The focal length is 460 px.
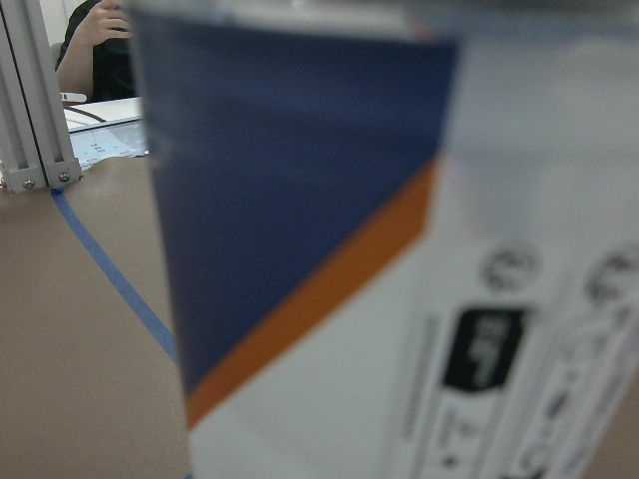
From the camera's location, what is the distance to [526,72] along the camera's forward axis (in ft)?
0.288

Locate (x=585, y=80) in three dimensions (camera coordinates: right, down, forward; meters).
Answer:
(0.051, -0.031, 0.088)

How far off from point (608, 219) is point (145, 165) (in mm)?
516

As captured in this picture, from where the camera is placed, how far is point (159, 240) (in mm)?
396

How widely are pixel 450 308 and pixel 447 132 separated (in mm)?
32

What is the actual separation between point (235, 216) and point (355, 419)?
0.159 feet

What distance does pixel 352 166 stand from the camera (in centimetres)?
8.6

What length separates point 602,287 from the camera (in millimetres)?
93

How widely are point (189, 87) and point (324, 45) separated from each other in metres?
0.044

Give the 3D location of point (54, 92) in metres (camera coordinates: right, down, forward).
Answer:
(-0.252, -0.142, 0.439)

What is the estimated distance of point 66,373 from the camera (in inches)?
10.62

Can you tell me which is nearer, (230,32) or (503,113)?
(503,113)

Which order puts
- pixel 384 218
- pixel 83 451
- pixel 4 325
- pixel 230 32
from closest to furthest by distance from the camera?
pixel 384 218
pixel 230 32
pixel 83 451
pixel 4 325

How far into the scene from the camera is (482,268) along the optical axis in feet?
0.265

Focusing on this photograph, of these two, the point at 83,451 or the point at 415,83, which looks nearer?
the point at 415,83

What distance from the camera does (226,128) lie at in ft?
0.339

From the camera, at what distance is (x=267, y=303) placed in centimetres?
9.4

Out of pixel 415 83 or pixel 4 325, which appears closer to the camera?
pixel 415 83

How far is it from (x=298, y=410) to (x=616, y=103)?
86mm

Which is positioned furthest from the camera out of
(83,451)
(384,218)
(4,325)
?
(4,325)

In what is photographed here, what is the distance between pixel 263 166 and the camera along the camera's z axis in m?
0.095

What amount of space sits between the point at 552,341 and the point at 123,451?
8.56 inches

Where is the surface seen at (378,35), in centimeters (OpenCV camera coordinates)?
(1.2, -4.1, 9.2)
